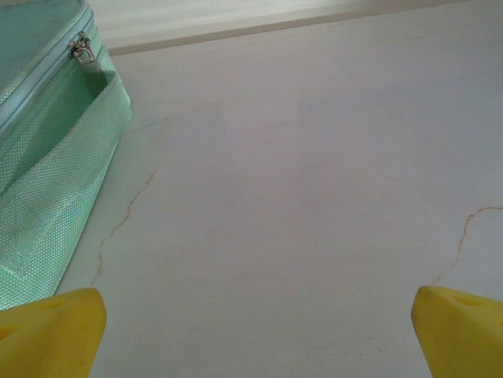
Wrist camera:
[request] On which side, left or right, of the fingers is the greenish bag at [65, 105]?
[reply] Left
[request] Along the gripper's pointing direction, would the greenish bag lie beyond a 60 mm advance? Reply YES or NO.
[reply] YES
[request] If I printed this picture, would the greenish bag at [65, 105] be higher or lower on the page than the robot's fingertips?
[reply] Higher
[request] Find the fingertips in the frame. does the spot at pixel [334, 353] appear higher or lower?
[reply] Lower
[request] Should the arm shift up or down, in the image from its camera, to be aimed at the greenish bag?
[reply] Up
